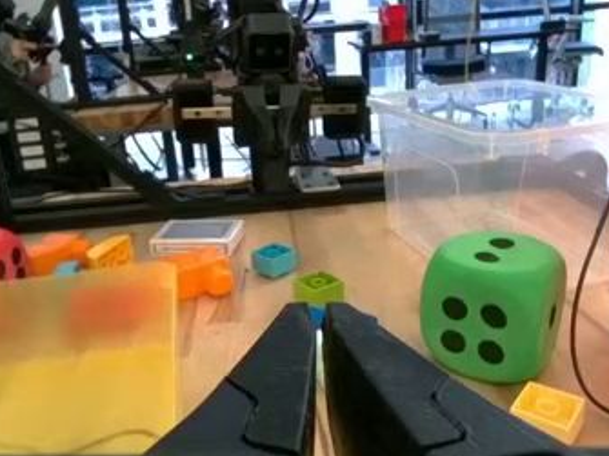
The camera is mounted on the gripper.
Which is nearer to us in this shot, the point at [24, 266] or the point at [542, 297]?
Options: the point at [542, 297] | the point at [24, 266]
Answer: the point at [542, 297]
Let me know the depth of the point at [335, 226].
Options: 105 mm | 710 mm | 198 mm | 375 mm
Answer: 710 mm
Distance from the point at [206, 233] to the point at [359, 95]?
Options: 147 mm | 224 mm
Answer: 224 mm
